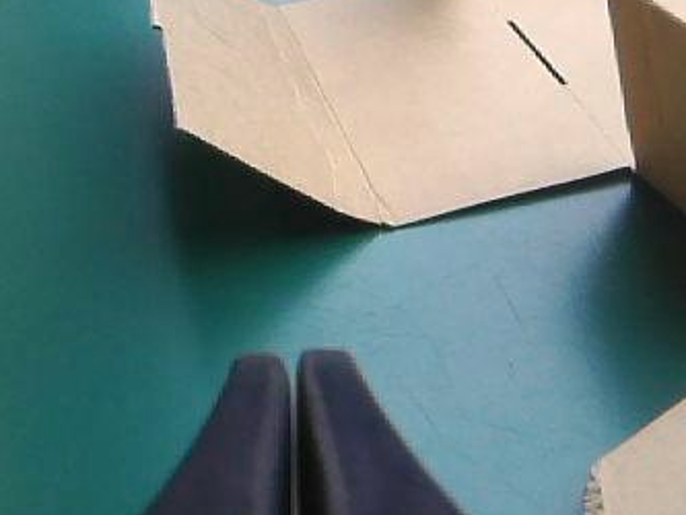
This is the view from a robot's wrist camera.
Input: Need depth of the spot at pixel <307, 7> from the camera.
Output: The depth is 51.7 centimeters.
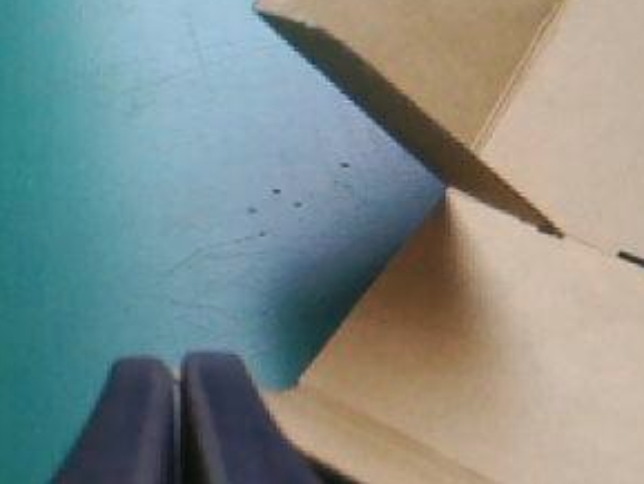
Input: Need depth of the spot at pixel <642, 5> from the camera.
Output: The depth is 39.1 centimeters.
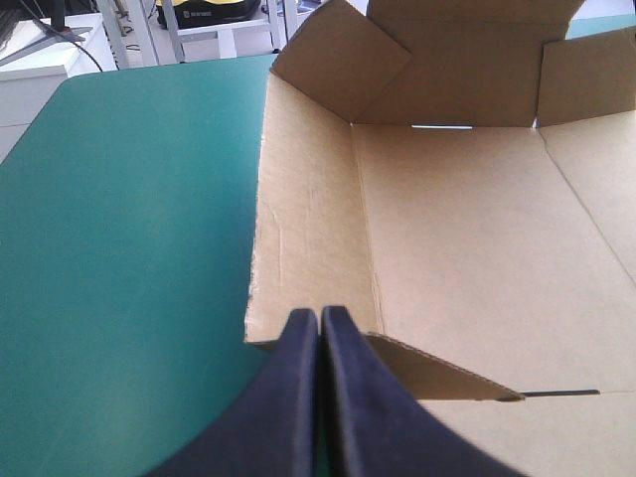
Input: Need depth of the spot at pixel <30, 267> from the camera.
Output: The depth is 41.2 centimeters.
